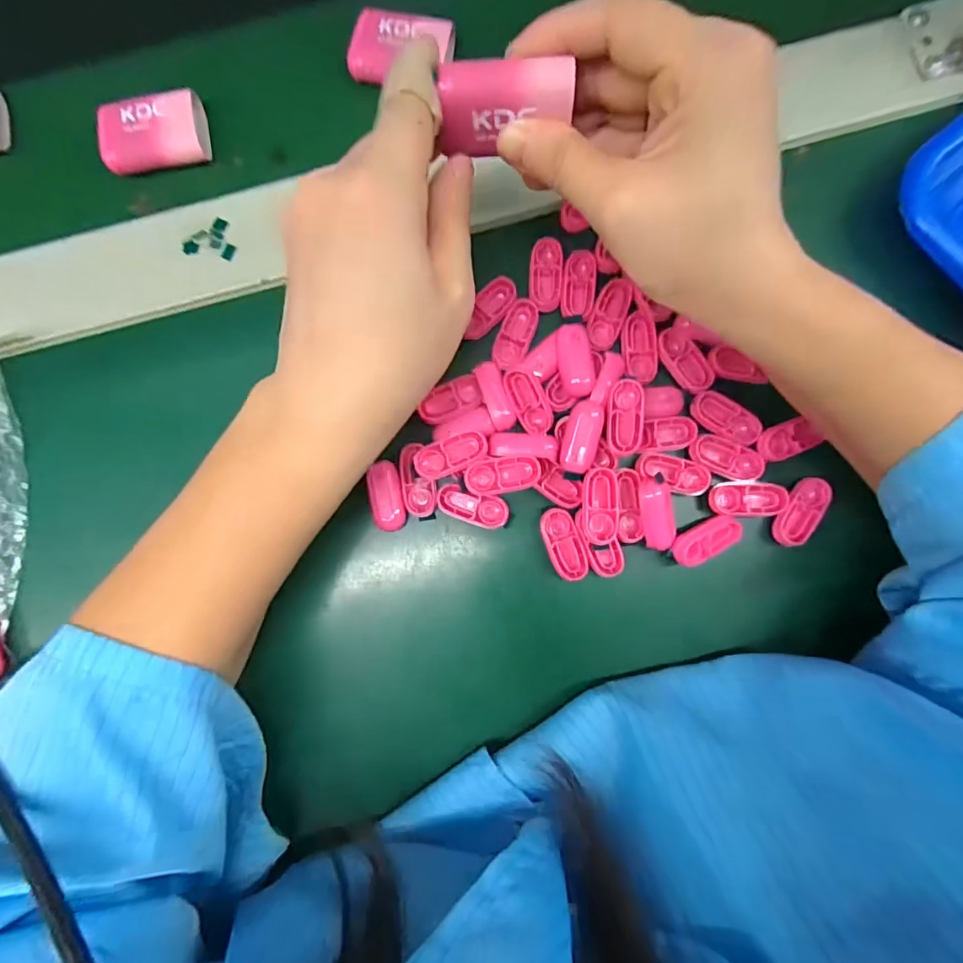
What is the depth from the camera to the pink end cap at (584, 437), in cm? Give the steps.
Edge pixels: (591, 399), (571, 473)
True size across the view ≈ 3.5 cm
Apparent size = √((591 − 571)² + (473 − 399)²) = 77 px
Focal length ≈ 520 px
Depth = focal length × true size / apparent size = 520 × 3.5 / 77 = 23.6 cm
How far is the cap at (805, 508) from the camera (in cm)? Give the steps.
Edge pixels: (822, 479), (781, 546)
True size across the view ≈ 3.6 cm
Apparent size = √((822 − 781)² + (546 − 479)²) = 79 px
Depth = focal length × true size / apparent size = 520 × 3.6 / 79 = 23.7 cm
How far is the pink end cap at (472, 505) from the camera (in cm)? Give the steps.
Edge pixels: (437, 496), (509, 517)
True size across the view ≈ 3.5 cm
Apparent size = √((509 − 437)² + (517 − 496)²) = 75 px
Depth = focal length × true size / apparent size = 520 × 3.5 / 75 = 24.3 cm
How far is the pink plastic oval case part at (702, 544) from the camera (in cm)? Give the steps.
Edge pixels: (673, 559), (740, 522)
True size across the view ≈ 3.5 cm
Apparent size = √((740 − 673)² + (559 − 522)²) = 77 px
Depth = focal length × true size / apparent size = 520 × 3.5 / 77 = 23.6 cm
